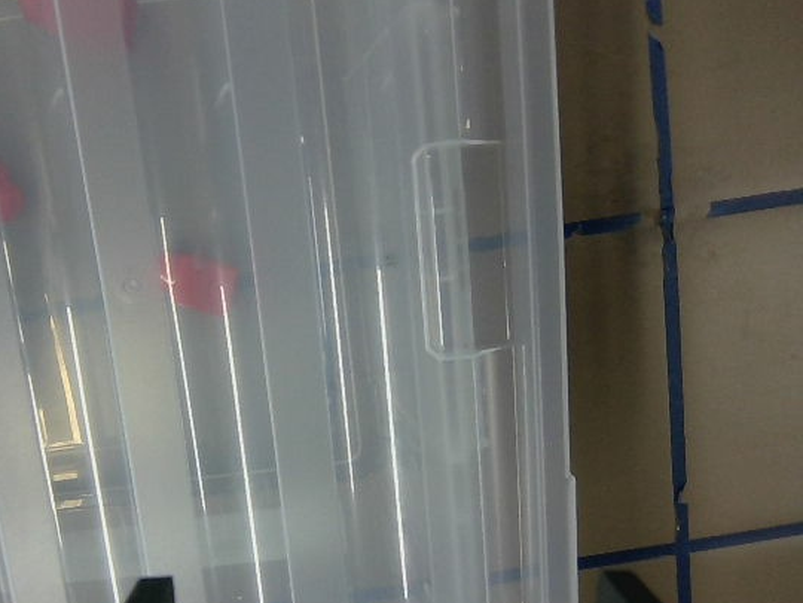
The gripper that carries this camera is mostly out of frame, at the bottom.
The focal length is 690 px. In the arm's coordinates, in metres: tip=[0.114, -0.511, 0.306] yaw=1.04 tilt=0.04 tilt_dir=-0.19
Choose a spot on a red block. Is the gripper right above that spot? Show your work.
Red block: at (197, 280)
Where the gripper would land: (343, 365)
Offset right in the image: about -0.080 m
Offset up in the image: about 0.063 m
Image right, in the arm's axes = (cos(yaw), sin(yaw)) = (cos(1.04), sin(1.04)) = (0.506, 0.862)
Image up, in the arm's axes = (-sin(yaw), cos(yaw)) = (-0.862, 0.506)
Move = offset right * image right + offset up * image up = -0.080 * (0.506, 0.862) + 0.063 * (-0.862, 0.506) = (-0.095, -0.037) m
Goal = tip + move = (0.114, -0.511) + (-0.095, -0.037) = (0.019, -0.548) m
Length of the move = sqrt((-0.095)^2 + (-0.037)^2) = 0.102 m
Lined up (within 0.02 m)? 0.102 >= 0.02, so no
